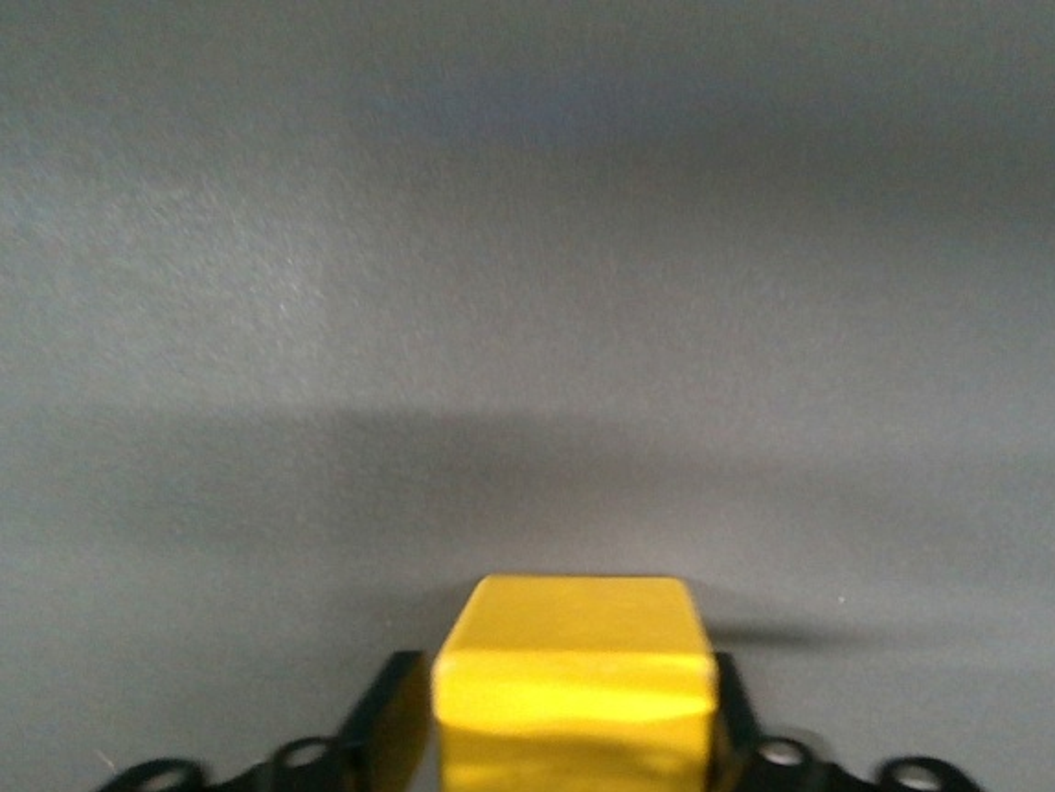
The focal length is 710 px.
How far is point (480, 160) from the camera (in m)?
0.156
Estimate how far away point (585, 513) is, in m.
0.166
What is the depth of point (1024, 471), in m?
0.165
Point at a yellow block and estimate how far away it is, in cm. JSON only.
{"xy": [574, 680], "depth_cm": 12.3}
